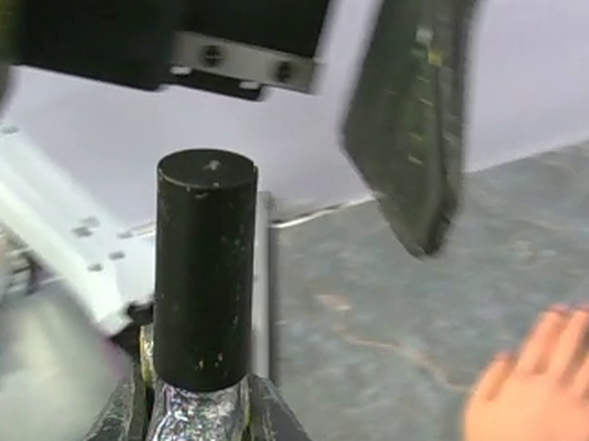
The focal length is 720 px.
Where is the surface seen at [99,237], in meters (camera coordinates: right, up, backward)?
(-0.139, -0.012, -0.497)

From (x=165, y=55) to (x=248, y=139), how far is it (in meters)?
0.62

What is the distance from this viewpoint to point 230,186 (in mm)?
98

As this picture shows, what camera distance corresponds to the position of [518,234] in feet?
2.18

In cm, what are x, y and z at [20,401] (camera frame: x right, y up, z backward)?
(-27.7, -18.3, -68.4)

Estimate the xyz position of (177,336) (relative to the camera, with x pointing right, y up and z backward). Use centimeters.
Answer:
(-1.8, -1.8, -10.8)

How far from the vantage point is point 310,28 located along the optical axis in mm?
202

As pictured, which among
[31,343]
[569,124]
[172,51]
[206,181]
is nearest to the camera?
[206,181]

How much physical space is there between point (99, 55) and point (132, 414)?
10.1cm

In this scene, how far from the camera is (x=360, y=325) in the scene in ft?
2.08

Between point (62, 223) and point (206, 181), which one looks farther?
point (62, 223)

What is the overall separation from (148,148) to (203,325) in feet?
2.35

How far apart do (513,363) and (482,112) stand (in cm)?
34.4

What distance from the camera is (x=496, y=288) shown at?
2.032 feet

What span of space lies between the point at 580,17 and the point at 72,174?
21.75 inches

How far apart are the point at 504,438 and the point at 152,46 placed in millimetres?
382

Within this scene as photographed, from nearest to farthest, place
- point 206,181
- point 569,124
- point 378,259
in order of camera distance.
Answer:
point 206,181 → point 378,259 → point 569,124

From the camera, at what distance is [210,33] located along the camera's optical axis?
196mm

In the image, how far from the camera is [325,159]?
2.710 feet

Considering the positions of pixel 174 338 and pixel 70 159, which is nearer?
pixel 174 338

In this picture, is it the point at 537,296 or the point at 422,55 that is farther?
the point at 537,296

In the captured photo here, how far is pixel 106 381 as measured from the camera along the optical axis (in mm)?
669

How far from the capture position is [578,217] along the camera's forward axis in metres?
0.66
